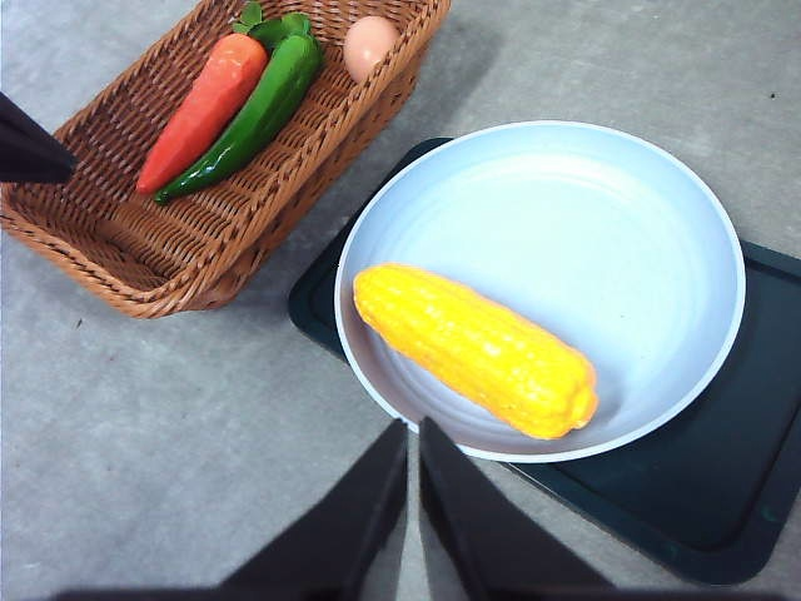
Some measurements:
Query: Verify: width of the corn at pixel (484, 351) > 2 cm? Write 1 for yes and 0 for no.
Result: 1
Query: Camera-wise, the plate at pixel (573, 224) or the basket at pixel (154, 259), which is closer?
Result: plate
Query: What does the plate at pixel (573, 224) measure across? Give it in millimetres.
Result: 193
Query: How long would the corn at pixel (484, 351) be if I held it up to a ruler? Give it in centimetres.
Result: 13.0
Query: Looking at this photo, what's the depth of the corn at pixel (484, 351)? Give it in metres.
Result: 0.243
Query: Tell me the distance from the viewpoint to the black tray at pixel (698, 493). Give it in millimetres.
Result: 239
